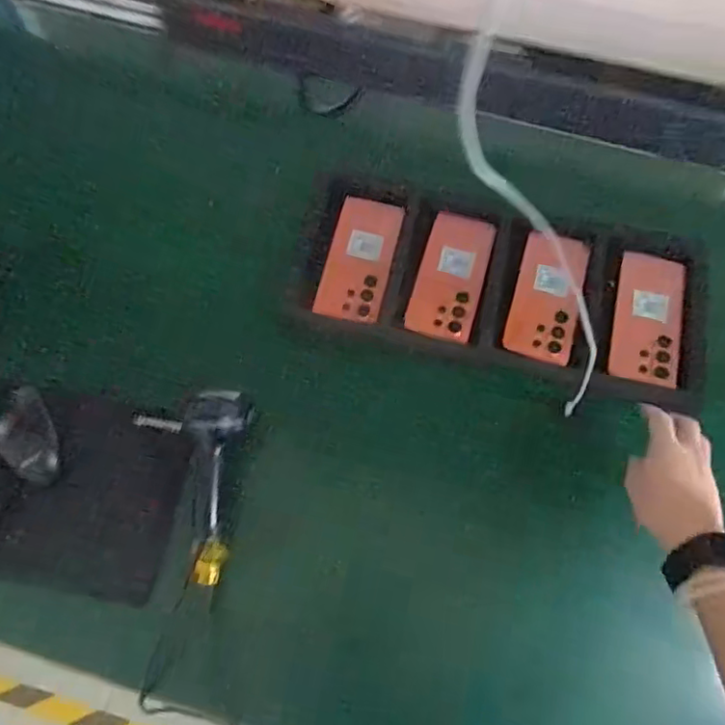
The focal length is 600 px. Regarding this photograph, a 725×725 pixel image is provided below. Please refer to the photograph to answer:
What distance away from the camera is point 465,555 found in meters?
0.696

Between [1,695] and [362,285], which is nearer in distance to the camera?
[362,285]

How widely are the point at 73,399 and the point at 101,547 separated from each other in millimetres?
164

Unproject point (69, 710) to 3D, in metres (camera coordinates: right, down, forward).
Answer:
(-0.565, 0.671, 1.158)

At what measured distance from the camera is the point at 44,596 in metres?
0.624

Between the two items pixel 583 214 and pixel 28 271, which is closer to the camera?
pixel 28 271

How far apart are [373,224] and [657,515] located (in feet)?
1.449

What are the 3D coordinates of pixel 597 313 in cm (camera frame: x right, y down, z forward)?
(27.6, -5.7, 70.4)

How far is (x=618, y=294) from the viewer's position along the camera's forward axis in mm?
707

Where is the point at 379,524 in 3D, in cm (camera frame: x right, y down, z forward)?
(2.0, 19.4, 71.5)

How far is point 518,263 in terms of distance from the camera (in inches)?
28.34

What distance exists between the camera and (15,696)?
1.153m

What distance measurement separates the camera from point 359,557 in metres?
0.711

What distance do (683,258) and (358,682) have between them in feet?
2.039

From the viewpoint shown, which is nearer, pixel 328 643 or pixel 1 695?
pixel 328 643

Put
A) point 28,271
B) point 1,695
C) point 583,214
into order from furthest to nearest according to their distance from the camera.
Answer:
1. point 1,695
2. point 583,214
3. point 28,271

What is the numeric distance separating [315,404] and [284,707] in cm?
33.9

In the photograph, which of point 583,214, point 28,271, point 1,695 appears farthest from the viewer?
point 1,695

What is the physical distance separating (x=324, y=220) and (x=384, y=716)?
570mm

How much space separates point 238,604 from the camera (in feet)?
2.265

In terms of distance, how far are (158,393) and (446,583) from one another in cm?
39.4

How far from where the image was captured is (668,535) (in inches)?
20.27

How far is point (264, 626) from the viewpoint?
2.268 ft
